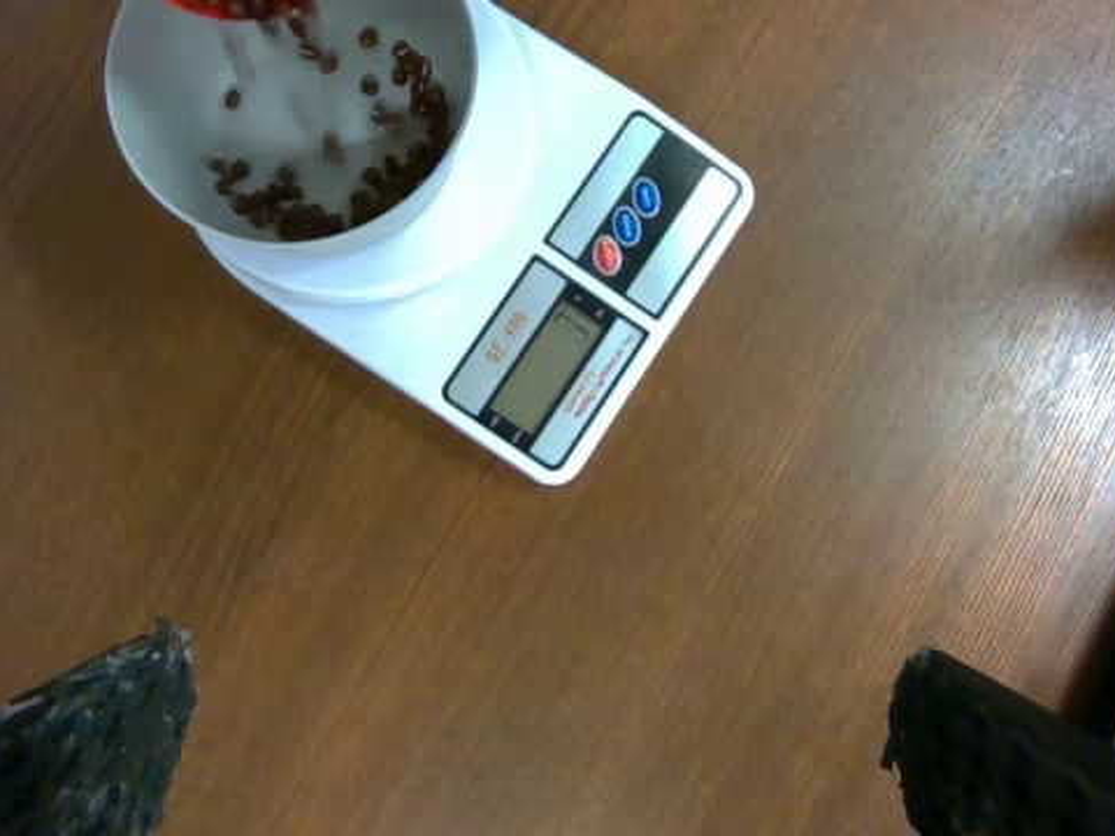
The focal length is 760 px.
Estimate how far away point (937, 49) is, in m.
0.33
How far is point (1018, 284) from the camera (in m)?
0.32
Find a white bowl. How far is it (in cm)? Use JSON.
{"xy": [173, 70], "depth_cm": 26.3}
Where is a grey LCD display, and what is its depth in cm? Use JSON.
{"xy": [570, 333], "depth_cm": 29.9}
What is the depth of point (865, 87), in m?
0.33
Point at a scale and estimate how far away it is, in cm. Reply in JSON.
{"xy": [544, 270], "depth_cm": 29.9}
